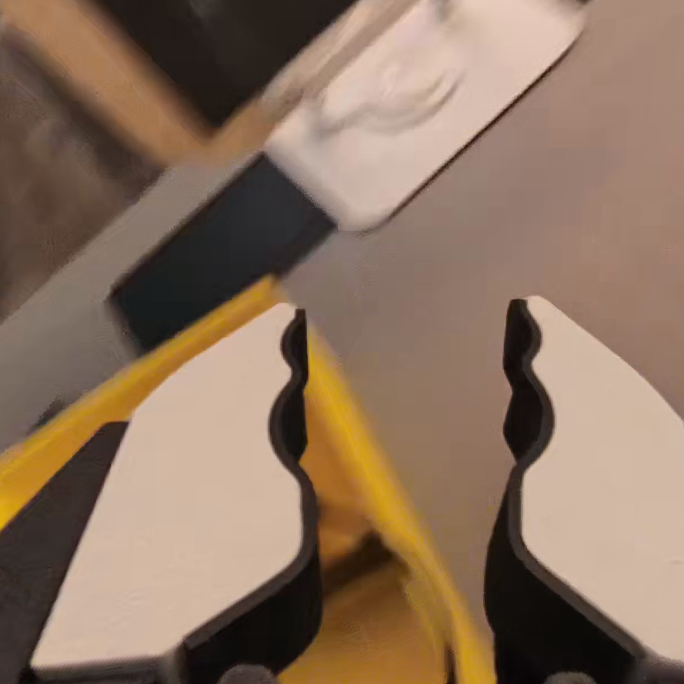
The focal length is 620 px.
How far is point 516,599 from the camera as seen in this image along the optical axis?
0.227 ft

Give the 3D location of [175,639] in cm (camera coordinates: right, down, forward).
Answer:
(-1.6, 3.0, 6.5)

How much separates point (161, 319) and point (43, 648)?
459 mm

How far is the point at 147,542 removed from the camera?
0.076 m

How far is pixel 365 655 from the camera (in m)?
0.347

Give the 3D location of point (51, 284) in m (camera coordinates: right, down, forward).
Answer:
(-0.250, -0.051, 0.582)

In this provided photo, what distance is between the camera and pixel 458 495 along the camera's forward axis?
35.6cm

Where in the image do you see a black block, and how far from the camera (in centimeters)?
(221, 258), 50.5 centimeters

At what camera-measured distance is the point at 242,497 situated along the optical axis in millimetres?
81

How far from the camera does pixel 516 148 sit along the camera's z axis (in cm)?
42.3

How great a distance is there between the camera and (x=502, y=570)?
0.076 metres

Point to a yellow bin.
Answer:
(380,530)

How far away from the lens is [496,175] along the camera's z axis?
0.423 metres
